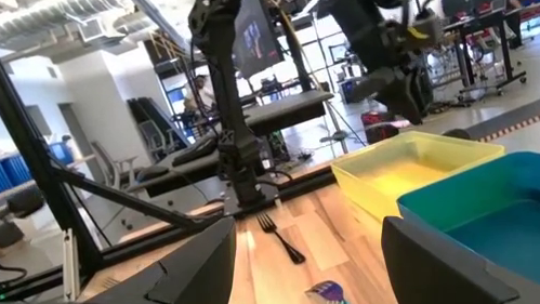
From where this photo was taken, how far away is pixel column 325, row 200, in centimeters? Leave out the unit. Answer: 68.8
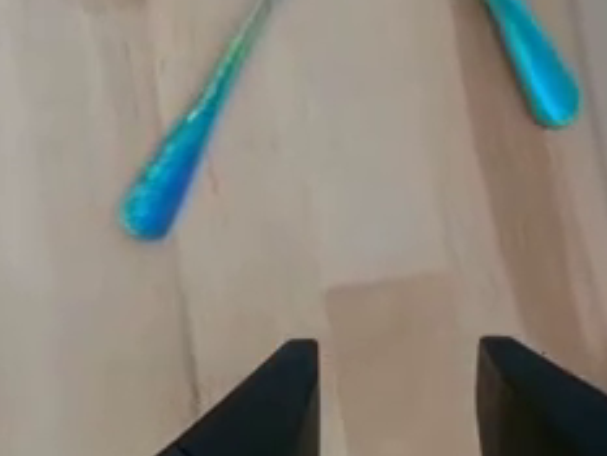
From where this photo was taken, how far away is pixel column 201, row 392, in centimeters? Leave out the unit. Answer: 27.5
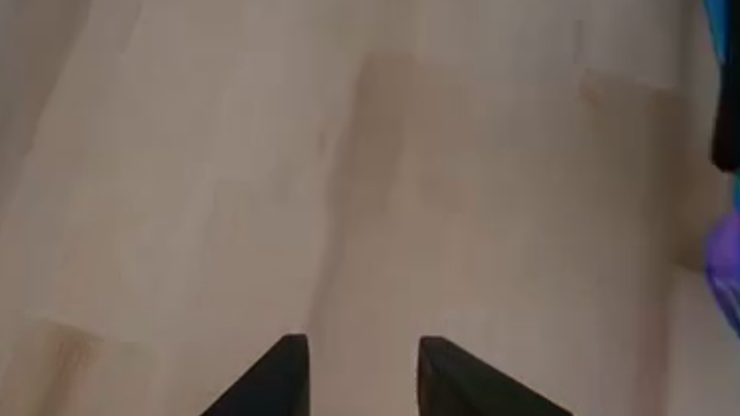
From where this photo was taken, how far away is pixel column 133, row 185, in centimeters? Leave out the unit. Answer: 23.3
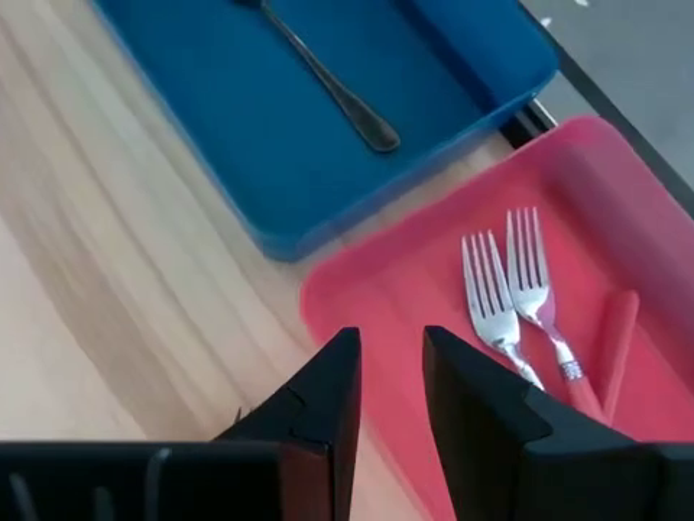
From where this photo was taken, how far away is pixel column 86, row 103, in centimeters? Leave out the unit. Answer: 27.2
